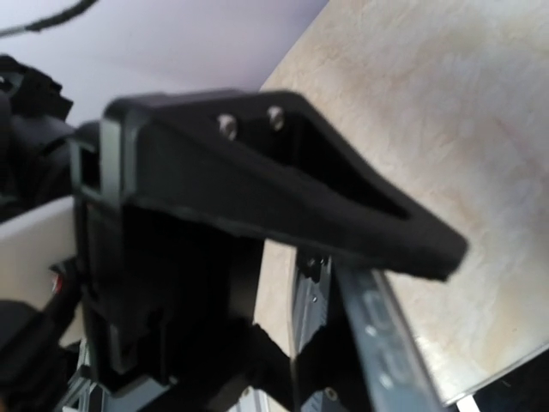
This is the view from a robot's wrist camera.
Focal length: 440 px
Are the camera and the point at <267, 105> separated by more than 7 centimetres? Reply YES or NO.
YES
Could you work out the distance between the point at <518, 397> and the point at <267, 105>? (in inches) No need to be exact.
Roughly 8 inches.
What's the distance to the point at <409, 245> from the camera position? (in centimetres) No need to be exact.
Looks like 9 centimetres.
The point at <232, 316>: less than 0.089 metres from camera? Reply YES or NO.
NO
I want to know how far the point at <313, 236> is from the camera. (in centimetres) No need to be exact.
The point at <313, 236> sits about 9 centimetres away.
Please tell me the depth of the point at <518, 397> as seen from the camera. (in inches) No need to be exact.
Somewhere near 8 inches.
